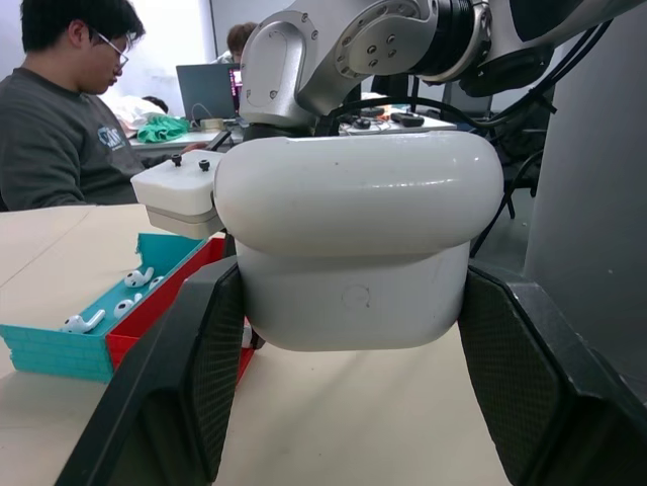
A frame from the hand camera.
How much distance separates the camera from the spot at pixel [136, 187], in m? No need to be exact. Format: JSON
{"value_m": 0.22}
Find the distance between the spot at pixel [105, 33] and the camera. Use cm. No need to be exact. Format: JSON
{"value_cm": 87}
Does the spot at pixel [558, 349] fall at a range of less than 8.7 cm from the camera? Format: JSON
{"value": true}
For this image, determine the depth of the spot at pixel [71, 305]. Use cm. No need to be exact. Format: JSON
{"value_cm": 36}
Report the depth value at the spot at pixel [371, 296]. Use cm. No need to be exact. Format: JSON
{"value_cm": 8}
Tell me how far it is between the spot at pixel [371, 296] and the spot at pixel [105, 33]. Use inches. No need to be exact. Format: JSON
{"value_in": 41}
